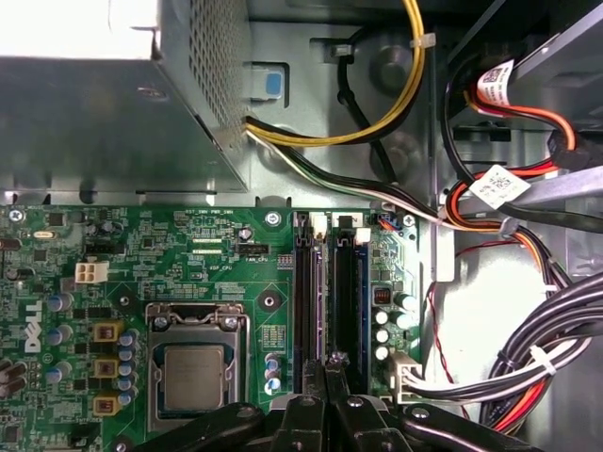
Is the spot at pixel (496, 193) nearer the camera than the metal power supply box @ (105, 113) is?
no
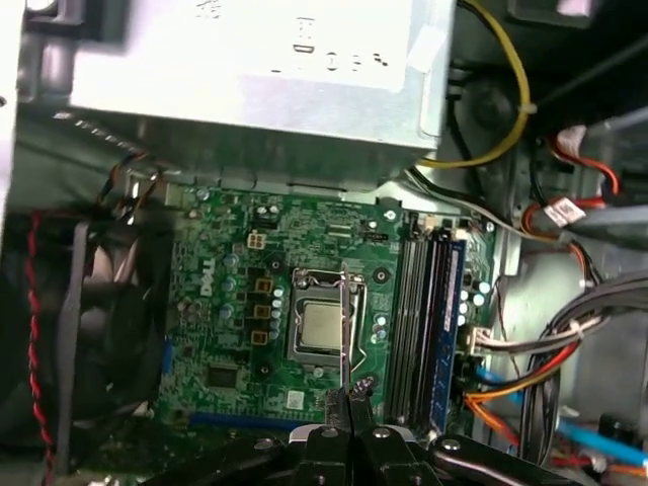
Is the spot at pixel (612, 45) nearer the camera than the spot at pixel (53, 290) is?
no
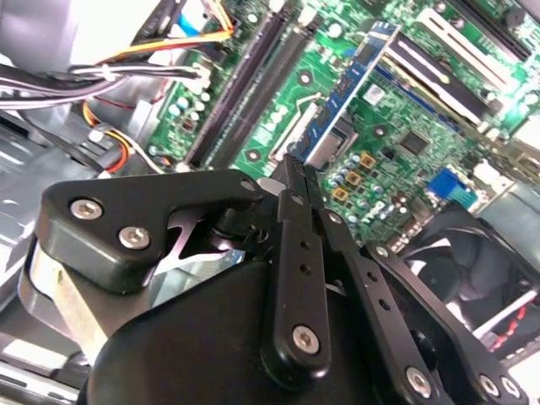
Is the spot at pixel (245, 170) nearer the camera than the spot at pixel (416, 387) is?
no
